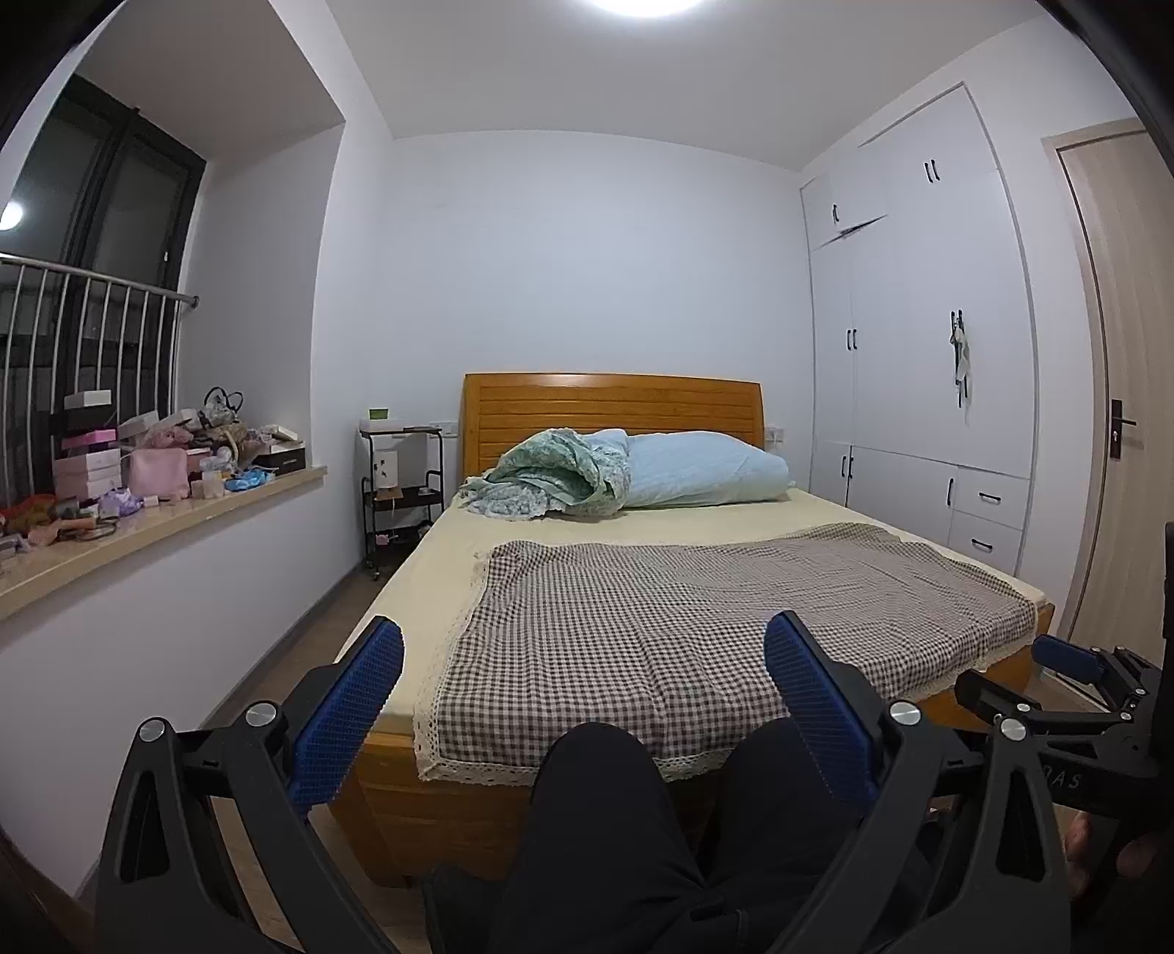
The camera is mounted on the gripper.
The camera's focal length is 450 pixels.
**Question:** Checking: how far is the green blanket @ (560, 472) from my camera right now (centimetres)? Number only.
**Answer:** 163.8

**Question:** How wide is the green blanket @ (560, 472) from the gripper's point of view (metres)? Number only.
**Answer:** 0.297

